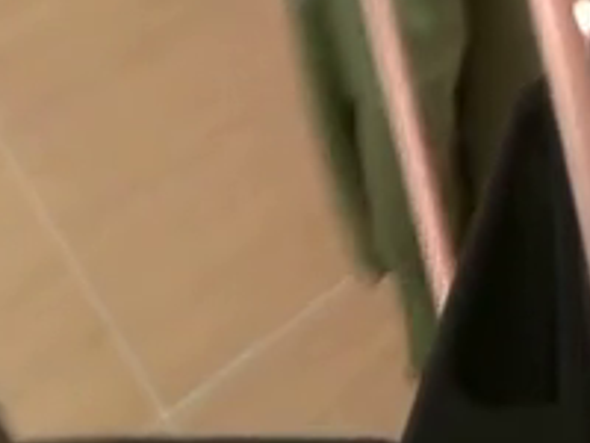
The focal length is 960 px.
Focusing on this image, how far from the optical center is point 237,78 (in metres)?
1.432

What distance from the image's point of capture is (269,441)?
1.173m

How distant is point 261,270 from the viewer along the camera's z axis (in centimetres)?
128.1

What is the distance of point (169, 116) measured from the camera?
143.7 centimetres

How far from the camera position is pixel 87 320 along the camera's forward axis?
4.377ft

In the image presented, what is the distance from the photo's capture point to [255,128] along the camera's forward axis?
1382 millimetres

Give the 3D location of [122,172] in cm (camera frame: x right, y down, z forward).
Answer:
(-22.6, -7.0, 142.0)

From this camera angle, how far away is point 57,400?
129.9 centimetres

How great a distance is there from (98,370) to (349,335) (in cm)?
31.6

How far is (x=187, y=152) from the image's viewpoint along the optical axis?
4.597 feet

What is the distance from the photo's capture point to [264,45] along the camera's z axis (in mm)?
1445

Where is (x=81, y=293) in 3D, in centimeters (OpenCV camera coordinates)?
(-26.2, 9.0, 135.3)

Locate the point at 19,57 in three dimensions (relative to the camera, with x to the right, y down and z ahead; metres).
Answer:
(-0.399, -0.249, 1.570)
